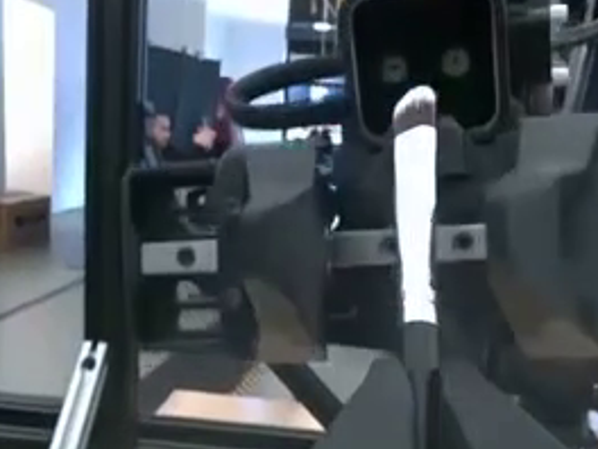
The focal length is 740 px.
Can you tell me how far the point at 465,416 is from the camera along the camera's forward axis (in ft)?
0.28

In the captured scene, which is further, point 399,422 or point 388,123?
point 388,123

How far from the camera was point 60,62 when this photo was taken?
228.02 inches

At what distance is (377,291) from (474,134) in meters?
0.06

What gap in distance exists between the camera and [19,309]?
13.671ft

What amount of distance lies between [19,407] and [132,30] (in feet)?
1.17

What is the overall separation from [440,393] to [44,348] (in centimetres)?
372.1

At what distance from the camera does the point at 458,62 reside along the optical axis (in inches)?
8.26

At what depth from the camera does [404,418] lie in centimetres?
8.3

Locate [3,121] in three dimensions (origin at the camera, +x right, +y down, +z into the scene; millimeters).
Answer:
(-2112, -730, 5482)

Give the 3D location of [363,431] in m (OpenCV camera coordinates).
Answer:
(0.007, 0.023, 0.080)

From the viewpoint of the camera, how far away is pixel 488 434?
79 millimetres

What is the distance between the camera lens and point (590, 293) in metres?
0.17

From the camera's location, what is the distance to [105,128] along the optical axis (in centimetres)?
58.0

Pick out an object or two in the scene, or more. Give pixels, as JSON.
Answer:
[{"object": "slim makeup brush", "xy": [415, 232]}]

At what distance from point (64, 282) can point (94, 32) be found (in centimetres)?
451.3
